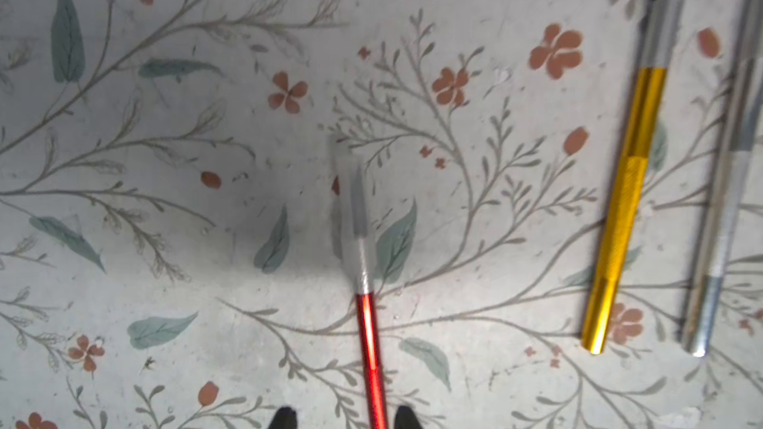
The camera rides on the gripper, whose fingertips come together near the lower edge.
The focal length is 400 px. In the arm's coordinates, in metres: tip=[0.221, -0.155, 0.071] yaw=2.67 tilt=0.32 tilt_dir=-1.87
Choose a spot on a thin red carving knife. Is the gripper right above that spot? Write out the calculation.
Thin red carving knife: pixel (370, 380)
Spot straight below the gripper: (348, 316)
Offset right in the picture ≈ 0.009 m
Offset up in the picture ≈ -0.021 m
Picture right, in the arm's axes = (cos(yaw), sin(yaw)) = (cos(2.67), sin(2.67)) = (-0.891, 0.454)
Picture up, in the arm's axes = (-sin(yaw), cos(yaw)) = (-0.454, -0.891)
Move = offset right · picture right + offset up · picture up = 0.009 · (-0.891, 0.454) + (-0.021) · (-0.454, -0.891) = (0.002, 0.023) m
New position = tip + move = (0.221, -0.155) + (0.002, 0.023) = (0.223, -0.132) m
Distance to move = √(0.002² + 0.023²) = 0.023 m
Lined up (within 0.02 m)? 0.023 ≥ 0.02, so no
